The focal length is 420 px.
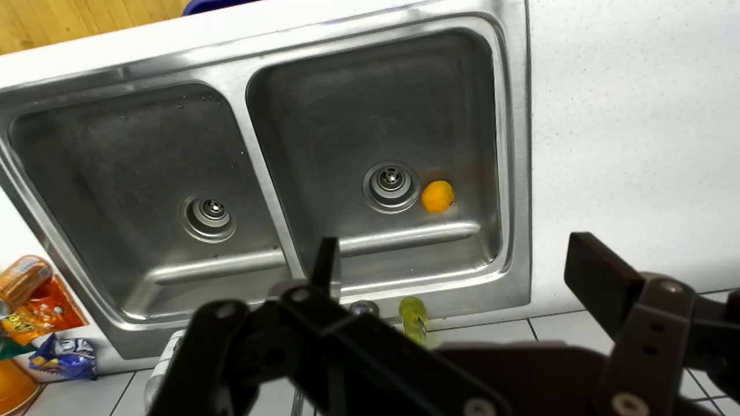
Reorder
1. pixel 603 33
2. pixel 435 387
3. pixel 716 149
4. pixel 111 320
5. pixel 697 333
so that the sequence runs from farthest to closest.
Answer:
pixel 111 320, pixel 716 149, pixel 603 33, pixel 697 333, pixel 435 387

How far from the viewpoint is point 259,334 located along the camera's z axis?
0.363ft

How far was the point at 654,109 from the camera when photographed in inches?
25.09

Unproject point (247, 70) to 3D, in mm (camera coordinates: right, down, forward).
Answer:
(-182, -201, 619)

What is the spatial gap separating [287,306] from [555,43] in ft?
2.013

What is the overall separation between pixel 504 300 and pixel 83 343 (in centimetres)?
80.6

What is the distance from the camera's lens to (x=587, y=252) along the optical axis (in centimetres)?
14.4

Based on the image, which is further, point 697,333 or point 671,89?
point 671,89

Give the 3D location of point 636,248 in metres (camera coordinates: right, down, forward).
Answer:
(0.468, 0.072, 0.752)

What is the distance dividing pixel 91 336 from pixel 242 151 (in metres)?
0.468

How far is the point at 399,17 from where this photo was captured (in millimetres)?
573

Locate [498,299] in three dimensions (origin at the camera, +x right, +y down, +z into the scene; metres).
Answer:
(0.227, 0.165, 0.764)

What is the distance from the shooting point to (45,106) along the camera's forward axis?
667 millimetres

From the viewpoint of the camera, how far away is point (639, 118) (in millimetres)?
644

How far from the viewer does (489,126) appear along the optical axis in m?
0.668

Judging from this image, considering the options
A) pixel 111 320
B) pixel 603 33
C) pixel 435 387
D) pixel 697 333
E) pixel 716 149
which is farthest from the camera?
pixel 111 320

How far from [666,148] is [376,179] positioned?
18.79 inches

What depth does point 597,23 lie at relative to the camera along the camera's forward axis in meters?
0.580

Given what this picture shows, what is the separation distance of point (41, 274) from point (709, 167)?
45.46 inches

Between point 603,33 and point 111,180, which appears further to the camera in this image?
point 111,180

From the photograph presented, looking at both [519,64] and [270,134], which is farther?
[270,134]

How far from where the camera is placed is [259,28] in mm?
588

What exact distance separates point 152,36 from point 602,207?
2.457 ft
